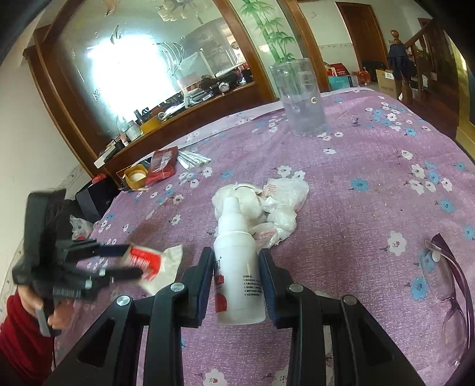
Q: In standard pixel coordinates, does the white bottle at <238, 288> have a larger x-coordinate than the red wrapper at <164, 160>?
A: yes
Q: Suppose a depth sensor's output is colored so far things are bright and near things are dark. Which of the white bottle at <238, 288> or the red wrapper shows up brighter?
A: the red wrapper
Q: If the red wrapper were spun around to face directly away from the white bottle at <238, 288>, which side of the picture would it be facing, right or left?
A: left
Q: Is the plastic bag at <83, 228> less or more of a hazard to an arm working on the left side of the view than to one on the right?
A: more
